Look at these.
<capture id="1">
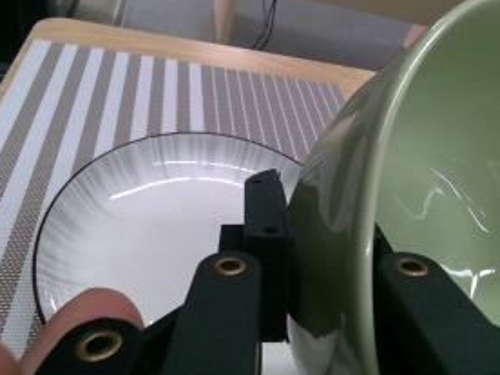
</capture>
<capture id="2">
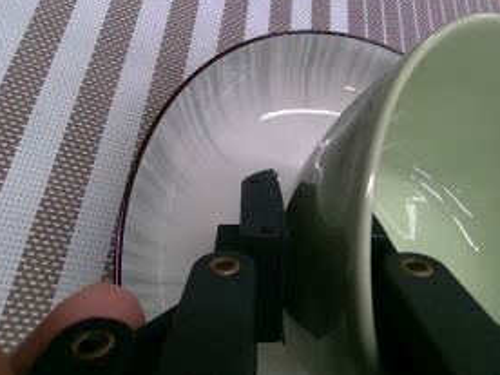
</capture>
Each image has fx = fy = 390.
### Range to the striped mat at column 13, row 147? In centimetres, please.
around 12.3 cm

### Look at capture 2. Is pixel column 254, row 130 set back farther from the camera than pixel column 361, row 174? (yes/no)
yes

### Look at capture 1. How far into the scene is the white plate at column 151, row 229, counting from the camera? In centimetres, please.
around 23.8 cm

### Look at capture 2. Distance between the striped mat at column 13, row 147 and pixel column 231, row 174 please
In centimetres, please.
around 6.9 cm

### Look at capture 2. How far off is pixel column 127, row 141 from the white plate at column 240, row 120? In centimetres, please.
around 4.0 cm

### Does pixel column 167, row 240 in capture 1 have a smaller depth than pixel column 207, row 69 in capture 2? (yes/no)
no

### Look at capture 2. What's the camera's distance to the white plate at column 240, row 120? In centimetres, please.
around 14.2 cm

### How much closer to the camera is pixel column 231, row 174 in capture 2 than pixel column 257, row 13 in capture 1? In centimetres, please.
148.8 cm

